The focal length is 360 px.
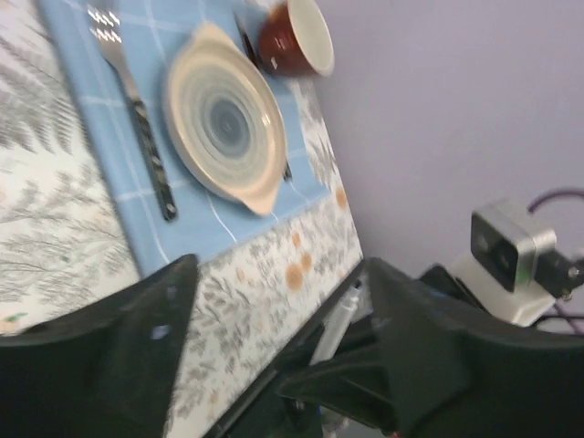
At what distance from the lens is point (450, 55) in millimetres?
558

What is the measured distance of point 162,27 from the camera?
0.374 meters

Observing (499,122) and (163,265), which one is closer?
(163,265)

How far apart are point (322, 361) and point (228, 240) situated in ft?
0.658

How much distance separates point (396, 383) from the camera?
11.1cm

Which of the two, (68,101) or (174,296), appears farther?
(68,101)

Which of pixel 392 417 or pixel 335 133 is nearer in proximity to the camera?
pixel 392 417

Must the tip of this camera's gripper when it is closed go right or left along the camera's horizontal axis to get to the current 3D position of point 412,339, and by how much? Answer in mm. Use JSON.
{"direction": "right", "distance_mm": 36}

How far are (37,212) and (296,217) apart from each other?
334 millimetres

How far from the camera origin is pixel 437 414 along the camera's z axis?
0.082 m

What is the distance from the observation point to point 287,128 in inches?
21.10

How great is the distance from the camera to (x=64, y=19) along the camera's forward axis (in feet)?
0.937

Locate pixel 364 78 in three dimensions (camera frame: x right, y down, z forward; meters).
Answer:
(0.142, -0.256, 0.633)

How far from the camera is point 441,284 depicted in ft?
0.736

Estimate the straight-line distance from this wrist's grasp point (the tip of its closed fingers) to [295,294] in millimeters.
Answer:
356

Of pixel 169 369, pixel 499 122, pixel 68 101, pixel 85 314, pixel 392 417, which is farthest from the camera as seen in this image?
pixel 499 122

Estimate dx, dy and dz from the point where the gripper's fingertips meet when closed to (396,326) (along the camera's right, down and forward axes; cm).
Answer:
(3.6, 1.4, -3.9)

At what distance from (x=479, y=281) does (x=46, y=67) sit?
35.3 cm

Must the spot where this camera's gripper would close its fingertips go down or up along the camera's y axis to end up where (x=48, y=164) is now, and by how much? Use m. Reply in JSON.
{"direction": "up", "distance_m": 0.061}

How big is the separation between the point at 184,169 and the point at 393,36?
1.450 ft

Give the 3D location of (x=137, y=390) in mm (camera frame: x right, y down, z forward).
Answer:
(-38, 43, 91)

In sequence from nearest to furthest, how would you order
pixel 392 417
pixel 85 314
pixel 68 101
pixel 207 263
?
pixel 85 314 < pixel 392 417 < pixel 68 101 < pixel 207 263

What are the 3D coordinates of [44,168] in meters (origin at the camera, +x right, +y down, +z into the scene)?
(-0.180, -0.040, 0.264)

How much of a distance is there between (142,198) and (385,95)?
0.475m

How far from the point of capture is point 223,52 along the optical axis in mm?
417

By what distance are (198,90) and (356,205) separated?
16.49 inches

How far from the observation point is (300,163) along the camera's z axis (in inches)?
21.83
